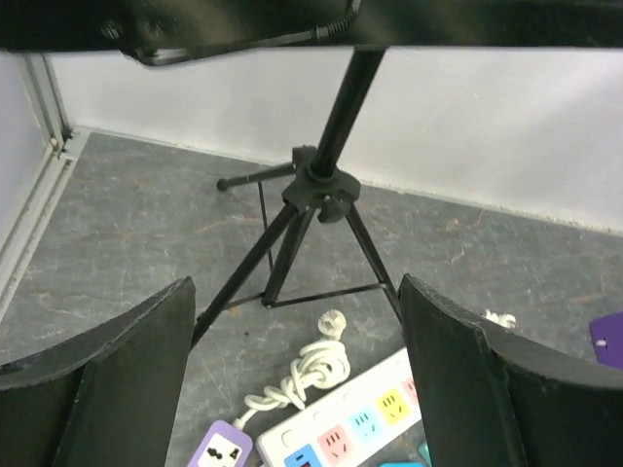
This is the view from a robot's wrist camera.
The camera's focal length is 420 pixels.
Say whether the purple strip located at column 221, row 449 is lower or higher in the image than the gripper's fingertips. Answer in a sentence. The purple strip located at column 221, row 449 is lower in the image.
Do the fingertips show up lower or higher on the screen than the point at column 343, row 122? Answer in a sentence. The fingertips are lower in the camera image.
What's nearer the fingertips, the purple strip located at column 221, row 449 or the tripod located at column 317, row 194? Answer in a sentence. I'd say the tripod.
